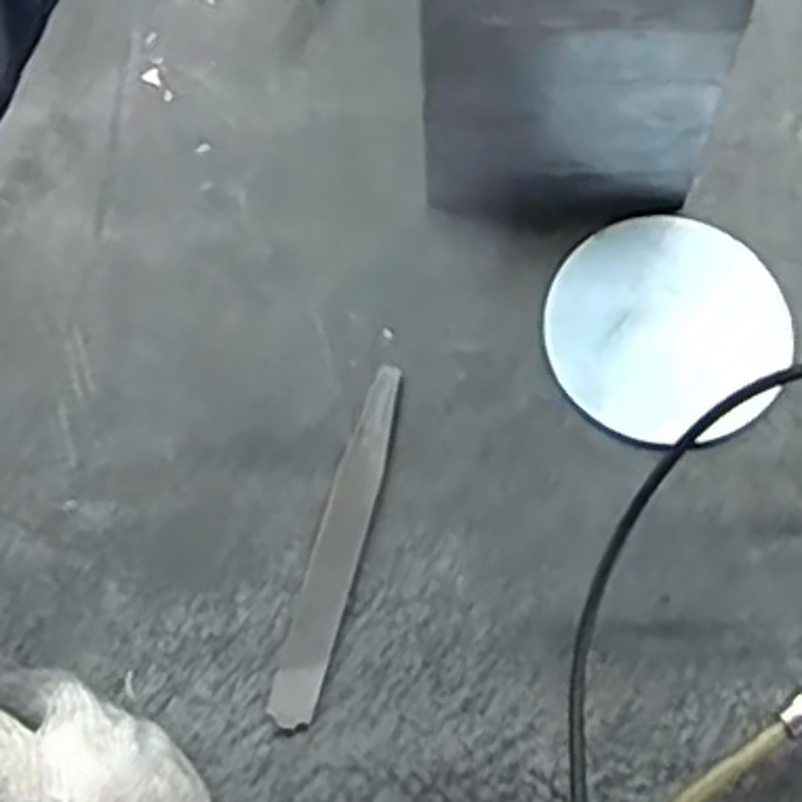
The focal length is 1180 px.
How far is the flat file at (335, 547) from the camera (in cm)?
52.2
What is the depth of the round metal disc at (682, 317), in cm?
56.7
